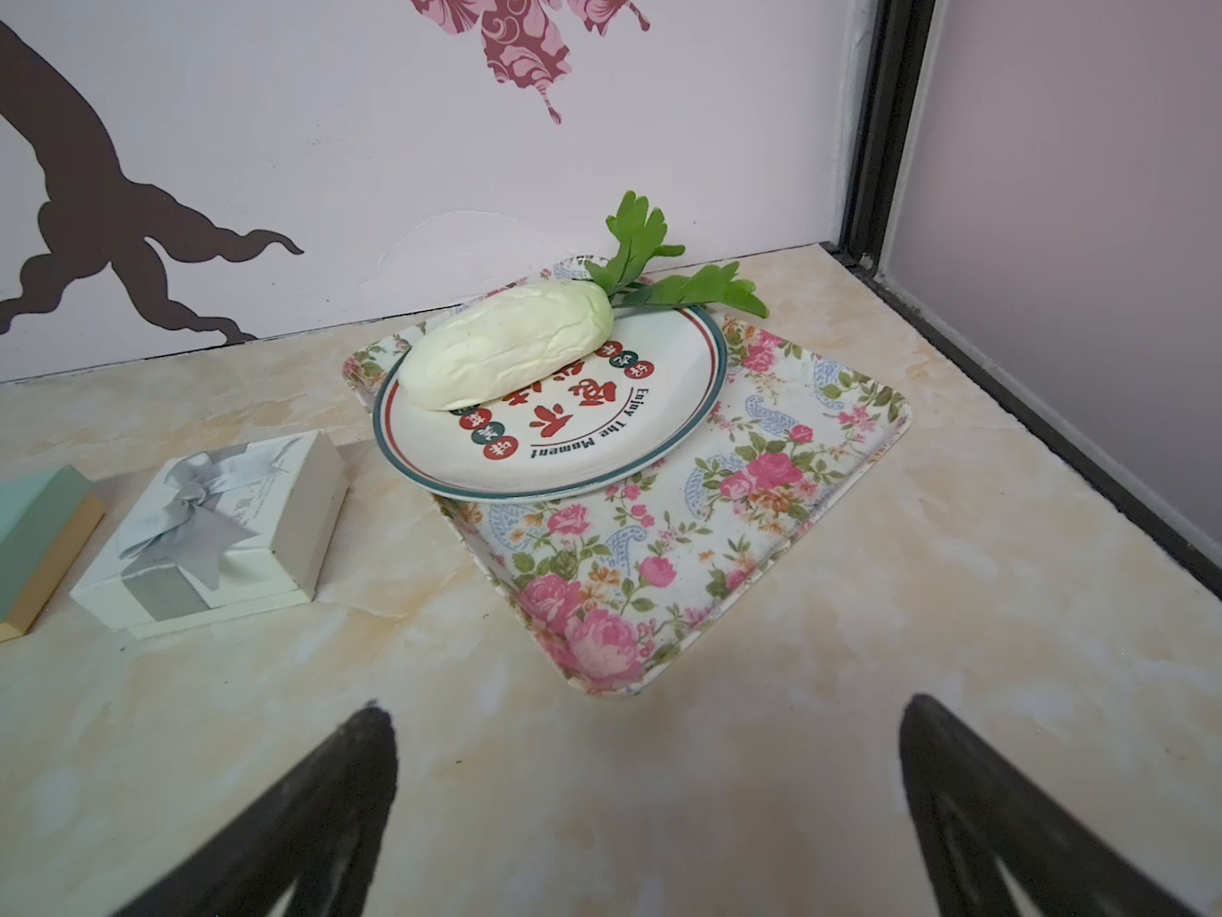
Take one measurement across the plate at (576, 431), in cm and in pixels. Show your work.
Real size ≈ 18.5 cm
Opposite edges: (381, 448), (725, 376)
Size in the image = √((725 - 381)² + (448 - 376)²) = 351 px
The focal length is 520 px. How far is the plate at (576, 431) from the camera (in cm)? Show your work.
Depth = focal length · real size / size in the image = 520 · 18.5 / 351 = 27.4 cm
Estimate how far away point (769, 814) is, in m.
0.16
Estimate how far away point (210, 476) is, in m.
0.24
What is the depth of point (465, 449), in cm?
28.4
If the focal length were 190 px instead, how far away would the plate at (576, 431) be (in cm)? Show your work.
Depth = focal length · real size / size in the image = 190 · 18.5 / 351 = 10.0 cm
